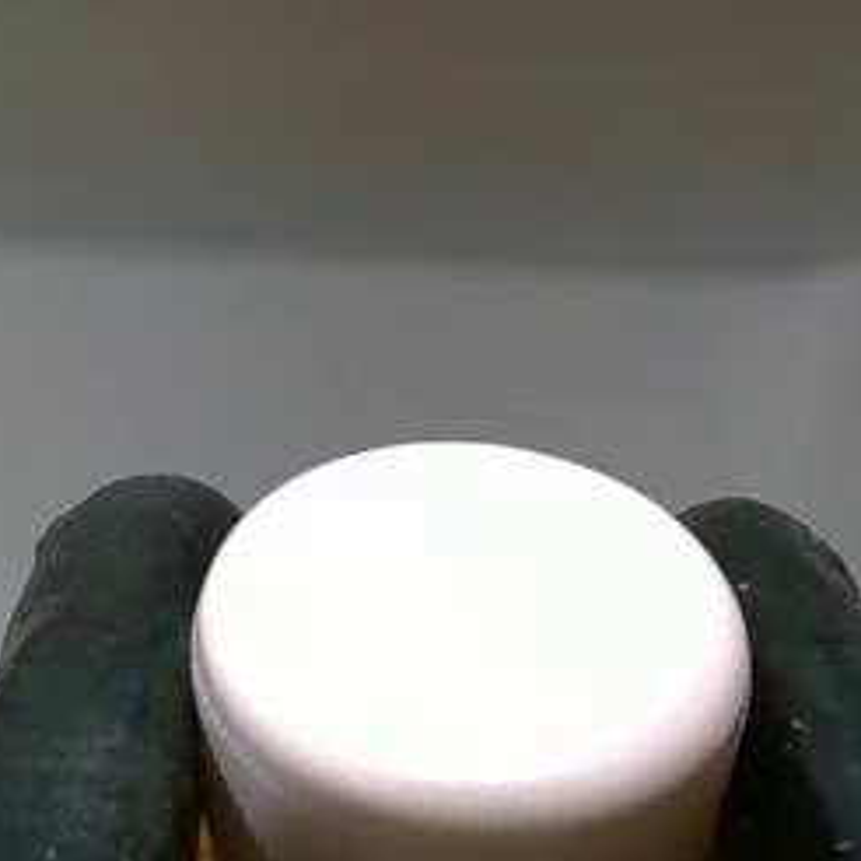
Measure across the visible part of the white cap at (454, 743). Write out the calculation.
True span ~ 2.5 cm
Edges: (211, 743), (733, 743)
Span in the image = 733 - 211 = 522 px
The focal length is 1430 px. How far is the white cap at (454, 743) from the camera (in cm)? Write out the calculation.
Depth = focal length * true span / span in the image = 1430 * 2.5 / 522 = 6.8 cm
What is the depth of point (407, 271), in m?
0.207
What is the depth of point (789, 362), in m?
0.209
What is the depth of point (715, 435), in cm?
22.1
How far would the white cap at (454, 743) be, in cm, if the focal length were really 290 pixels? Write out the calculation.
Depth = focal length * true span / span in the image = 290 * 2.5 / 522 = 1.4 cm
